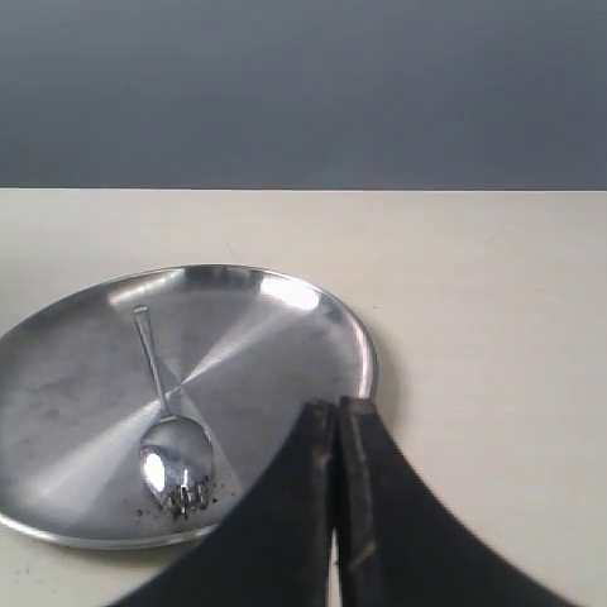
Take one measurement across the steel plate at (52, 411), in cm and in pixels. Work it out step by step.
Real span ~ 25.0 cm
Edges: (0, 521), (295, 278)
Apparent span = sqrt((295 - 0)**2 + (521 - 278)**2) = 382 px
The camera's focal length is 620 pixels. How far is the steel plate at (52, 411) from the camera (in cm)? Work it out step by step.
Distance = focal length * real span / apparent span = 620 * 25.0 / 382 = 40.6 cm
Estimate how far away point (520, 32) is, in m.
0.85
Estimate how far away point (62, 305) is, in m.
0.47
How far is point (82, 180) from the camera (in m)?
1.00
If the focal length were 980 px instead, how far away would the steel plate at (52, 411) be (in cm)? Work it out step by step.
Distance = focal length * real span / apparent span = 980 * 25.0 / 382 = 64.1 cm
